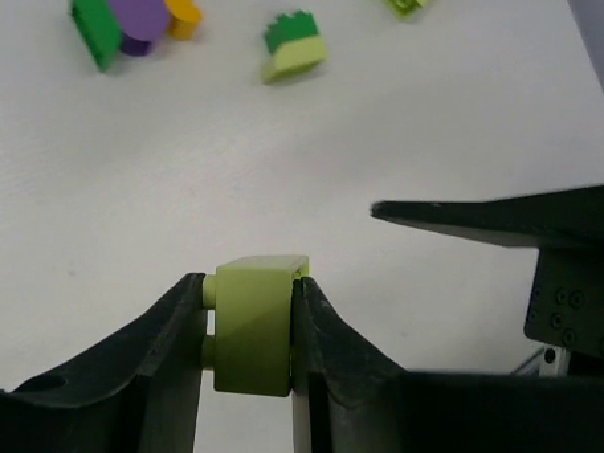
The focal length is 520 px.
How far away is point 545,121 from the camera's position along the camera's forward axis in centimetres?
56.1

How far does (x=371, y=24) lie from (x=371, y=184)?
14.7cm

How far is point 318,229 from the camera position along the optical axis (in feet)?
1.41

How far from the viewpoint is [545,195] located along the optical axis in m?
0.18

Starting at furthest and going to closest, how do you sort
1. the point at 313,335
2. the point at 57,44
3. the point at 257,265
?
the point at 57,44 → the point at 257,265 → the point at 313,335

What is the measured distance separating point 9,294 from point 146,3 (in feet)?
0.71

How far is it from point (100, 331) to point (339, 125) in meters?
0.25

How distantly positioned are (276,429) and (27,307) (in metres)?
0.20

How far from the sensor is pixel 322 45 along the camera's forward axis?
41.0 cm

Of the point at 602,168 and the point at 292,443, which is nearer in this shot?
the point at 292,443

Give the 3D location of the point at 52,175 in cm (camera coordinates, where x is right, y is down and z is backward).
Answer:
(-17.0, -3.5, -34.0)

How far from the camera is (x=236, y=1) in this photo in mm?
413

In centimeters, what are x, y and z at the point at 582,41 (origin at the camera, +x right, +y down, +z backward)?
(31.3, -20.7, -60.0)

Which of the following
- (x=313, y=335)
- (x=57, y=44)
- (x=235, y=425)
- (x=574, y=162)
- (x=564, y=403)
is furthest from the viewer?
(x=574, y=162)

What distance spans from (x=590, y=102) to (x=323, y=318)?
1.973 feet

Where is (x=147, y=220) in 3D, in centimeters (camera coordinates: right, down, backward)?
(-11.1, -0.4, -36.6)

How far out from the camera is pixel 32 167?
1.098 ft

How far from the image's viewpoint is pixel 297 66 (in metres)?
0.40

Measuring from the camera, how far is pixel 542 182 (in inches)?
21.72

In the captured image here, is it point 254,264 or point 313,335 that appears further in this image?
point 254,264

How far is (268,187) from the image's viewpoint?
16.21 inches

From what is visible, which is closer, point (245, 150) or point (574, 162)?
point (245, 150)

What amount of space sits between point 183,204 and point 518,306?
344 millimetres
